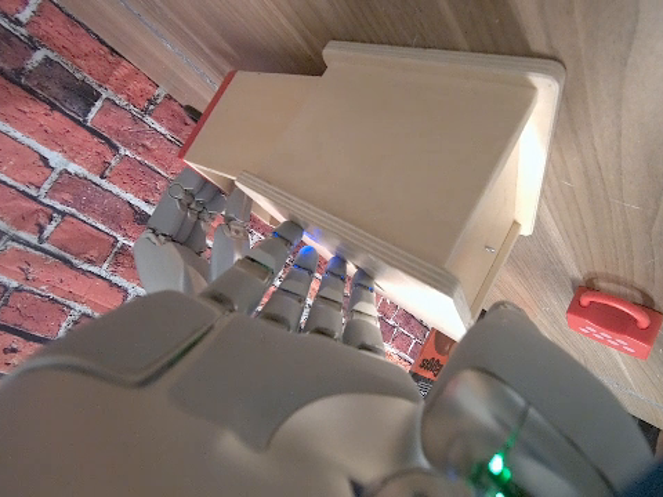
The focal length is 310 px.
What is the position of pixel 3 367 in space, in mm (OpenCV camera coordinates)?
(-592, 203, 629)

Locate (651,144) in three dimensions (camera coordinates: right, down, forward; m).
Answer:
(0.147, -0.045, 0.128)

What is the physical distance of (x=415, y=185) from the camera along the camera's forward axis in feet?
0.447

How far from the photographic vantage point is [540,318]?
432 mm

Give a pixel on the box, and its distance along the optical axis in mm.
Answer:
(390,152), 147 mm

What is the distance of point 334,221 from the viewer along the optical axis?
0.450ft

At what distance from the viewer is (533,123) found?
0.140 meters

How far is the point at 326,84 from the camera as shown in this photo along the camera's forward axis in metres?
0.182

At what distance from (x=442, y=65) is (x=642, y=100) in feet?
0.280

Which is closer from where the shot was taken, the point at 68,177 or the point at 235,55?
the point at 235,55

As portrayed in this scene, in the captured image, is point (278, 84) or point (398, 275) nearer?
point (398, 275)

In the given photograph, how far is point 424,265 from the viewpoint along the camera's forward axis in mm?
120

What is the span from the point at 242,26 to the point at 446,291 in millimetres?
270

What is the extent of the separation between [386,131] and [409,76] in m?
0.035

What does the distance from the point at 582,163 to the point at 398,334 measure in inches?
41.91

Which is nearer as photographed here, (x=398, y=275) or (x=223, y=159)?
(x=398, y=275)

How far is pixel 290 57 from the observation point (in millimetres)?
263

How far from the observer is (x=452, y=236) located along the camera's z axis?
12.0 cm
